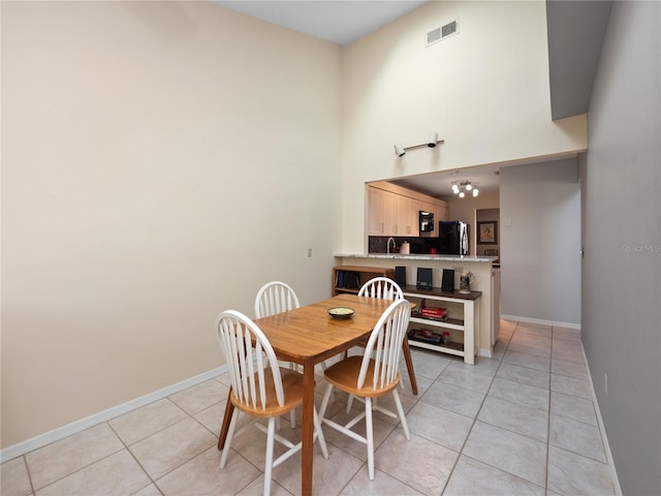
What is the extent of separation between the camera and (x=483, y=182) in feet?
19.5

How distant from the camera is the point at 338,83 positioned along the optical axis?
161 inches

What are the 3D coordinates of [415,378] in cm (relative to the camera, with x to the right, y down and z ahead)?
(77, 117, 254)

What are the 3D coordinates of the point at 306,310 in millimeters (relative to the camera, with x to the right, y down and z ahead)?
(-191, 492, 2227)

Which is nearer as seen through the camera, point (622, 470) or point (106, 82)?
point (622, 470)

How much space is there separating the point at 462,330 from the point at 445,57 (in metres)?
3.07

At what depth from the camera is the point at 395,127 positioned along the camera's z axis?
3648 millimetres

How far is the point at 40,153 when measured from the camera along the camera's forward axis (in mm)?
1820

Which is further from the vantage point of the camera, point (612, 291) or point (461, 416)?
point (461, 416)

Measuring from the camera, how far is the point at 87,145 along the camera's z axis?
78.3 inches

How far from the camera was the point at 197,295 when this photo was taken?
8.52 feet

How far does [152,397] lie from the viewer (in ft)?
7.59

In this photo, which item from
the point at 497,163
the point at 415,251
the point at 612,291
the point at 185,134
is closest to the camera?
the point at 612,291

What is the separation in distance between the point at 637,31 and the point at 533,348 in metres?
3.17

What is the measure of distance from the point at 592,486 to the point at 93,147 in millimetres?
3645

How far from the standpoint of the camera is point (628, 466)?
1207 millimetres

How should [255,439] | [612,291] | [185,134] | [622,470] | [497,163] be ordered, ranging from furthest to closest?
1. [497,163]
2. [185,134]
3. [255,439]
4. [612,291]
5. [622,470]

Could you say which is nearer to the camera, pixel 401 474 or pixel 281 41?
pixel 401 474

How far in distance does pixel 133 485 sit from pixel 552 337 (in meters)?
4.44

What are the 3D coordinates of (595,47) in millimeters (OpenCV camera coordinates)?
(1681, -1275, 1793)

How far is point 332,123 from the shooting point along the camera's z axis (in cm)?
397

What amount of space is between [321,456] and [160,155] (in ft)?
8.22

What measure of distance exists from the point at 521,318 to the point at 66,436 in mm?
5318
